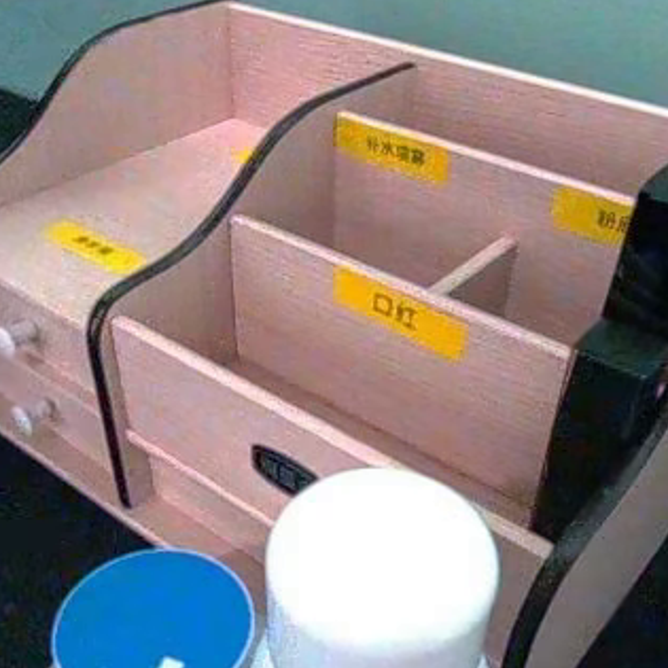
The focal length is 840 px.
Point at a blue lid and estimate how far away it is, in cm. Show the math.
Location: (151, 622)
Opposite edges: (53, 657), (248, 600)
Apparent span = √((248 − 53)² + (657 − 600)²) = 203 px
True span ≈ 5.3 cm
Distance = focal length × true span ÷ apparent span = 840 × 5.3 ÷ 203 = 21.9 cm
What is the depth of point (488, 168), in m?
0.285
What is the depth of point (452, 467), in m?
0.284
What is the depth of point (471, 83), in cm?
32.9
